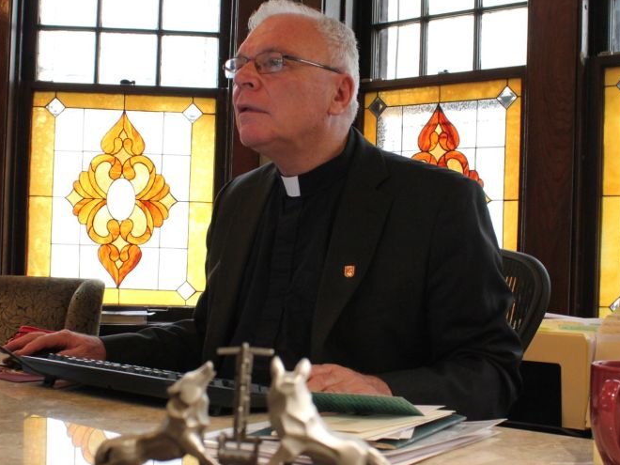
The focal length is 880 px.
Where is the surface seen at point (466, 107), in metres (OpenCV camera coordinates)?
(0.69, -0.55, 3.91)

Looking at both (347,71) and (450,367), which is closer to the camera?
(450,367)

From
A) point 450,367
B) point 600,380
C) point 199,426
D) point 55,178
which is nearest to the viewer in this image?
point 199,426

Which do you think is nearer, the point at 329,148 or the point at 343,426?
the point at 343,426

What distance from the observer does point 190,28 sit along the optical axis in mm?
4331

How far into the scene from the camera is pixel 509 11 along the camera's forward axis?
386 cm

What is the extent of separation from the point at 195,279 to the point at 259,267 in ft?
7.17

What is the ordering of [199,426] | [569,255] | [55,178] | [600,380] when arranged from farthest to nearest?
[55,178], [569,255], [600,380], [199,426]

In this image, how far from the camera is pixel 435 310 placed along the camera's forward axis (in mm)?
1724

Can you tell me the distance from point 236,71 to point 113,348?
2.30ft

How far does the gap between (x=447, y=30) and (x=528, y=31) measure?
1.40ft

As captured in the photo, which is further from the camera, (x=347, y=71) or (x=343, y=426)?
(x=347, y=71)

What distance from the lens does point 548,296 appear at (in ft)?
6.17

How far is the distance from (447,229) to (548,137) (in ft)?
6.72

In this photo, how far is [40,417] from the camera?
1.16 meters

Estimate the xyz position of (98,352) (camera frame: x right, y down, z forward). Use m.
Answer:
(-0.40, 0.23, 1.65)

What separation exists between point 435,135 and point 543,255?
743 mm

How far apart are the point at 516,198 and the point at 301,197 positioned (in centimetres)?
189

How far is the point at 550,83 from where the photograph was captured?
12.0 feet

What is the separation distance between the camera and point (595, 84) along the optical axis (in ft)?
12.0

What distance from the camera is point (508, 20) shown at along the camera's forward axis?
152 inches

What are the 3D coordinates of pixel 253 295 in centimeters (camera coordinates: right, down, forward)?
(-13, 14, 200)

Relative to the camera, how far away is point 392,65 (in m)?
4.21
